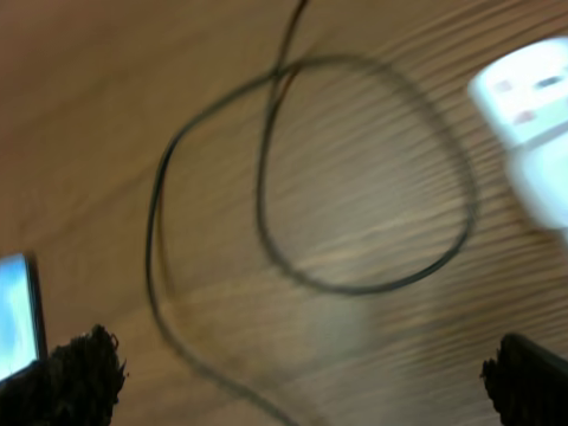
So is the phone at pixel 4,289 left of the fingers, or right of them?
Left.
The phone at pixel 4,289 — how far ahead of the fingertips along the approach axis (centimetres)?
I'd say 21.2 cm.
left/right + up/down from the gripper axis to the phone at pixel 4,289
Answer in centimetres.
Shift 28.3 cm to the left and 13.8 cm down.
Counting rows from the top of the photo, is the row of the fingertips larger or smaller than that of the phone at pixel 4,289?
The row number is larger for the fingertips.
